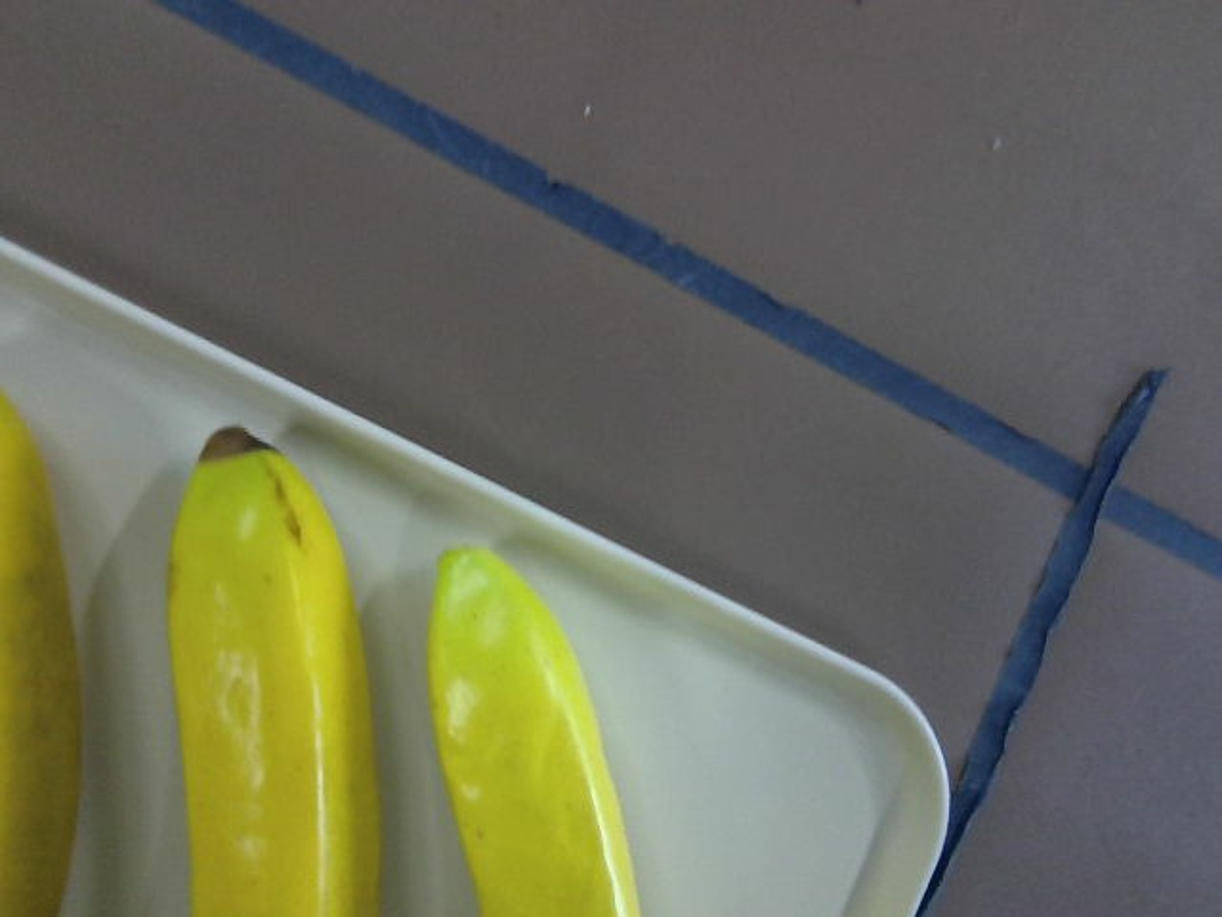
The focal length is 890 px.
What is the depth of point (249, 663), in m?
0.177
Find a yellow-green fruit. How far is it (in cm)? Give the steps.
Position in the image: (527, 778)
Edges: (442, 759), (595, 719)
Size in pixels = sqrt((595 - 442)^2 + (759 - 719)^2) = 158 px
True size: about 3.3 cm
Depth = focal length * true size / size in pixels = 890 * 3.3 / 158 = 18.6 cm
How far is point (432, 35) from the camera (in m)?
0.220
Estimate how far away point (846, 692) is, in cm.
22.0
